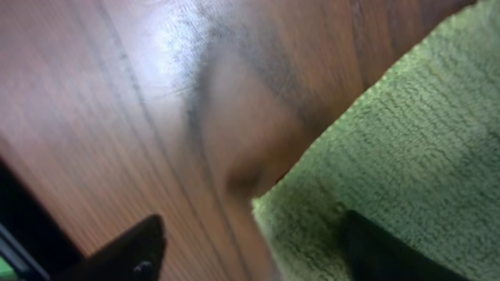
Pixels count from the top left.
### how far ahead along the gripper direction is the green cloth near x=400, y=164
0.7 cm

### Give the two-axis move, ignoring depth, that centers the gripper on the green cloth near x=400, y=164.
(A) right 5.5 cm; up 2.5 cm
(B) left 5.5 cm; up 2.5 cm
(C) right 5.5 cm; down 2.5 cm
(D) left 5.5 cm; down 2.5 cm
(A)

